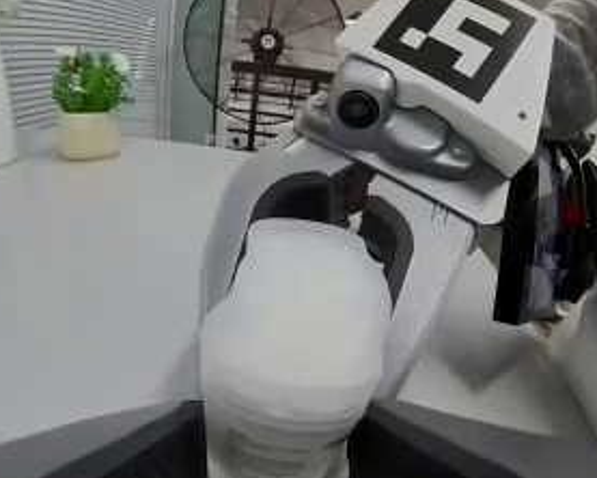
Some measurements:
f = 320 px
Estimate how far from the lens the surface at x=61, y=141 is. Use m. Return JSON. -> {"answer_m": 0.462}
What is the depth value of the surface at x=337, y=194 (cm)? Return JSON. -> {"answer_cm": 15.4}
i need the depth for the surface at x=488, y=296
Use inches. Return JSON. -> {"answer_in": 11.2}
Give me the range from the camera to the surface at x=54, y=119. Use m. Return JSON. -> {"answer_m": 0.863}
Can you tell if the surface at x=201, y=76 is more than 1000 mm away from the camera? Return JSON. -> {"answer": true}
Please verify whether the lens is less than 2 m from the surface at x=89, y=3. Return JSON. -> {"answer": true}
